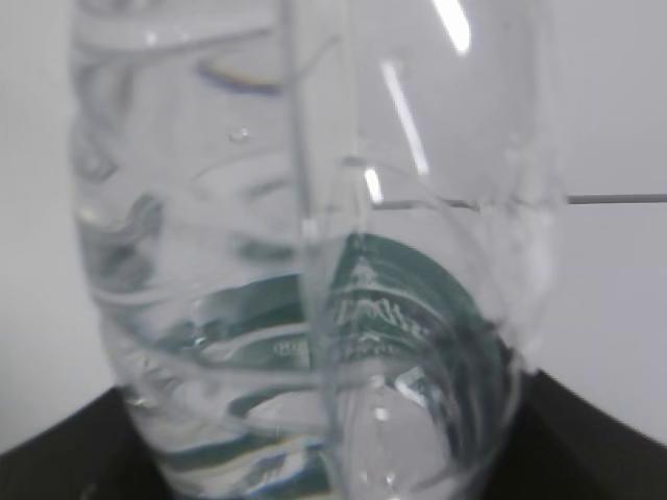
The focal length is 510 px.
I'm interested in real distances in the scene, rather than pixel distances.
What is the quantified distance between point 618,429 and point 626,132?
0.239 m

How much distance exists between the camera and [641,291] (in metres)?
0.261

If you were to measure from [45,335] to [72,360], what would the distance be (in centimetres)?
3.1

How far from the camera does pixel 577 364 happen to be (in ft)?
0.894

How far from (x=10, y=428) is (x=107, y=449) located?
9.24 inches

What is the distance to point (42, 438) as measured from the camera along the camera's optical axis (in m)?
0.071

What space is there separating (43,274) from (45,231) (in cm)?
2.4

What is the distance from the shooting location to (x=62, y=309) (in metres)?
0.301

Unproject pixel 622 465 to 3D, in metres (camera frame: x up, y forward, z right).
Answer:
(-0.028, 0.062, 0.035)

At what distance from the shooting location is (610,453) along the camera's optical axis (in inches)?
2.55

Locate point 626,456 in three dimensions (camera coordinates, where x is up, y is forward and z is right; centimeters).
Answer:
(-2.8, 6.4, 3.6)

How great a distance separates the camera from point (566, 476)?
0.060 metres

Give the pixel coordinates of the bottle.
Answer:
(313, 260)

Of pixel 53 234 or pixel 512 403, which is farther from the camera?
pixel 53 234

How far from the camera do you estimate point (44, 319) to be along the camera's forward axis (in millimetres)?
284

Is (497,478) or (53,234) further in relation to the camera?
(53,234)

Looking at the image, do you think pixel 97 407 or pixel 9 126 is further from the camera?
pixel 9 126

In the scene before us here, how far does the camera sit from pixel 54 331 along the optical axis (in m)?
0.293
